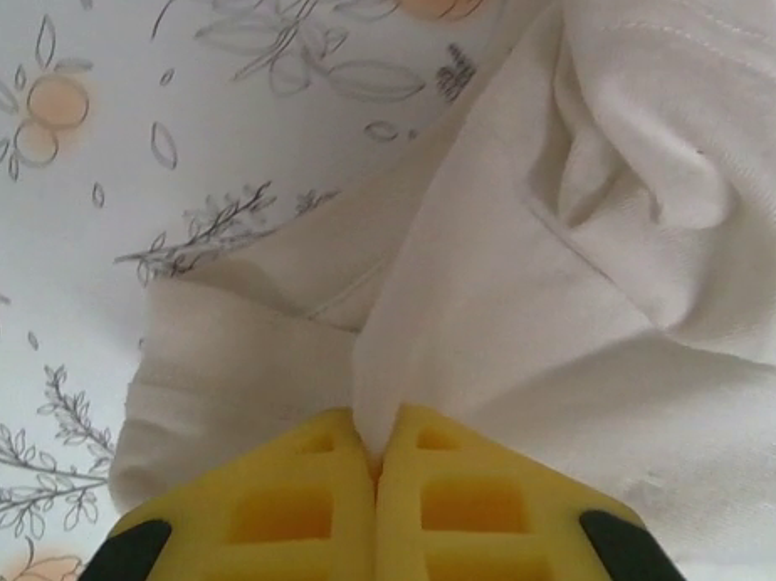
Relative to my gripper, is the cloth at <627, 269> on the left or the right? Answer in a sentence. In this image, the cloth at <627, 269> sits on the gripper's right.
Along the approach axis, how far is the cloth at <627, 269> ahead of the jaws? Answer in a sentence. Only counting the approach direction, the cloth at <627, 269> is forward of the fingertip plane by 4.4 cm.
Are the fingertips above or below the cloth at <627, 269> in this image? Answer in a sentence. In the image, the fingertips are below the cloth at <627, 269>.
